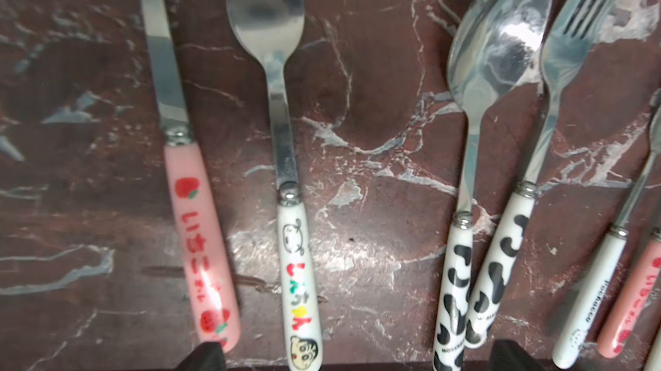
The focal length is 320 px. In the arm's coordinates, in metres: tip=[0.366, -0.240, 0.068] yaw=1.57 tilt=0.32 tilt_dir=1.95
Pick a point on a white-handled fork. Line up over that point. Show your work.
White-handled fork: at (300, 293)
Where the gripper would land: (322, 256)
Error right in the image ≈ -0.012 m
Error up in the image ≈ -0.006 m
Image right, in the arm's axes = (cos(yaw), sin(yaw)) = (cos(1.57), sin(1.57)) = (0.001, 1.000)
Image up, in the arm's axes = (-sin(yaw), cos(yaw)) = (-1.000, 0.001)
Move = error right × image right + error up × image up = -0.012 × (0.001, 1.000) + (-0.006) × (-1.000, 0.001) = (0.006, -0.012) m
Target = tip + move = (0.366, -0.240) + (0.006, -0.012) = (0.372, -0.252) m
Length of the move = √(0.006² + (-0.012)²) = 0.013 m
Lined up to begin with (within 0.02 m)? 0.013 < 0.02, so yes
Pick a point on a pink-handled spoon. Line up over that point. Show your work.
Pink-handled spoon: at (201, 253)
Where the gripper would land: (322, 256)
Error right in the image ≈ -0.044 m
Error up in the image ≈ 0.017 m
Image right, in the arm's axes = (cos(yaw), sin(yaw)) = (cos(1.57), sin(1.57)) = (0.001, 1.000)
Image up, in the arm's axes = (-sin(yaw), cos(yaw)) = (-1.000, 0.001)
Move = error right × image right + error up × image up = -0.044 × (0.001, 1.000) + 0.017 × (-1.000, 0.001) = (-0.017, -0.044) m
Target = tip + move = (0.366, -0.240) + (-0.017, -0.044) = (0.349, -0.284) m
Length of the move = √((-0.017)² + (-0.044)²) = 0.047 m
Lined up to begin with (within 0.02 m)? 0.047 ≥ 0.02, so no
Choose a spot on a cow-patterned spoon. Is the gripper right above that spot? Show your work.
Cow-patterned spoon: at (449, 313)
Where the gripper would land: (322, 256)
Error right in the image ≈ 0.057 m
Error up in the image ≈ -0.033 m
Image right, in the arm's axes = (cos(yaw), sin(yaw)) = (cos(1.57), sin(1.57)) = (0.001, 1.000)
Image up, in the arm's axes = (-sin(yaw), cos(yaw)) = (-1.000, 0.001)
Move = error right × image right + error up × image up = 0.057 × (0.001, 1.000) + (-0.033) × (-1.000, 0.001) = (0.033, 0.057) m
Target = tip + move = (0.366, -0.240) + (0.033, 0.057) = (0.399, -0.183) m
Length of the move = √(0.033² + 0.057²) = 0.066 m
Lined up (within 0.02 m)? 0.066 ≥ 0.02, so no
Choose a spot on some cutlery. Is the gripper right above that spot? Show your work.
Cutlery: at (494, 50)
Where the gripper would land: (322, 256)
Error right in the image ≈ 0.060 m
Error up in the image ≈ 0.078 m
Image right, in the arm's axes = (cos(yaw), sin(yaw)) = (cos(1.57), sin(1.57)) = (0.001, 1.000)
Image up, in the arm's axes = (-sin(yaw), cos(yaw)) = (-1.000, 0.001)
Move = error right × image right + error up × image up = 0.060 × (0.001, 1.000) + 0.078 × (-1.000, 0.001) = (-0.078, 0.060) m
Target = tip + move = (0.366, -0.240) + (-0.078, 0.060) = (0.288, -0.180) m
Length of the move = √((-0.078)² + 0.060²) = 0.098 m
Lined up (within 0.02 m)? 0.098 ≥ 0.02, so no
